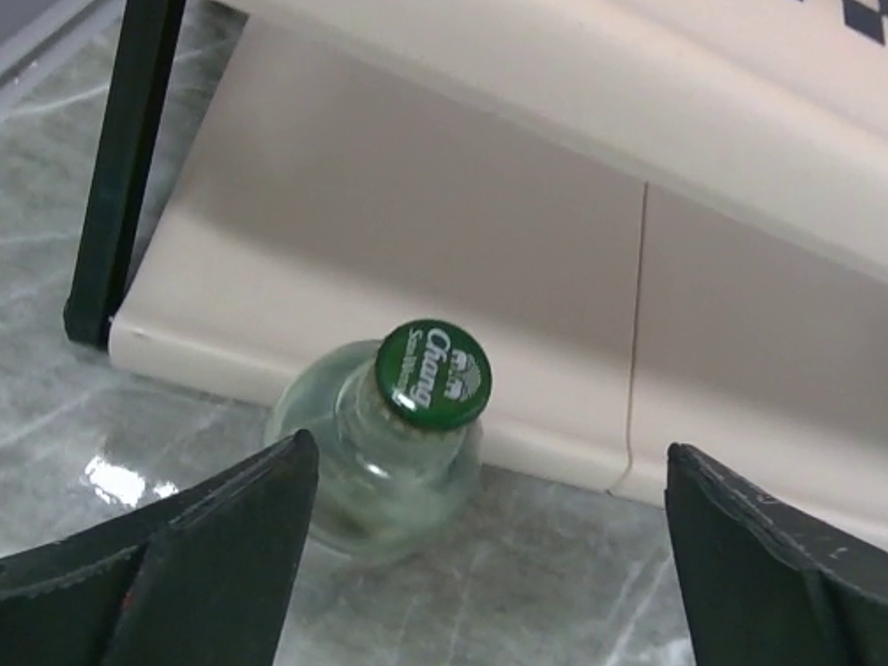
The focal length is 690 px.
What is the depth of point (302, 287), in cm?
30.3
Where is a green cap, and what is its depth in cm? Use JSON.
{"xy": [431, 368], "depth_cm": 15.4}
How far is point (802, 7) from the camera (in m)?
0.156
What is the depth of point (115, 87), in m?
0.241
